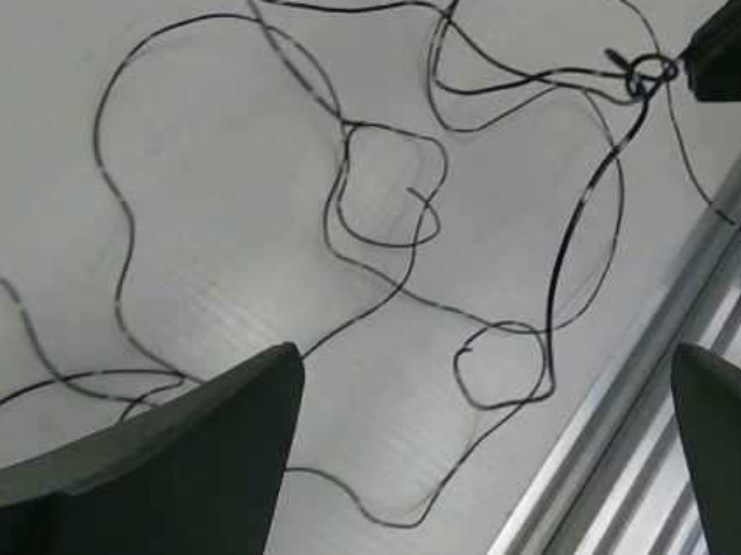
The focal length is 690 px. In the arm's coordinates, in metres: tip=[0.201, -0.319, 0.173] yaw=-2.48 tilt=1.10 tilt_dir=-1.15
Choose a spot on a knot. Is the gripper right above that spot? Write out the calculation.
Knot: at (645, 86)
Where the gripper would land: (309, 387)
Gap right in the image ≈ 0.186 m
Gap up in the image ≈ 0.175 m
Image right, in the arm's axes = (cos(yaw), sin(yaw)) = (cos(-2.48), sin(-2.48)) = (-0.789, -0.614)
Image up, in the arm's axes = (-sin(yaw), cos(yaw)) = (0.614, -0.789)
Move = gap right × image right + gap up × image up = 0.186 × (-0.789, -0.614) + 0.175 × (0.614, -0.789) = (-0.039, -0.252) m
New position = tip + move = (0.201, -0.319) + (-0.039, -0.252) = (0.162, -0.571) m
Length of the move = √((-0.039)² + (-0.252)²) = 0.255 m
Lined up (within 0.02 m)? 0.255 ≥ 0.02, so no
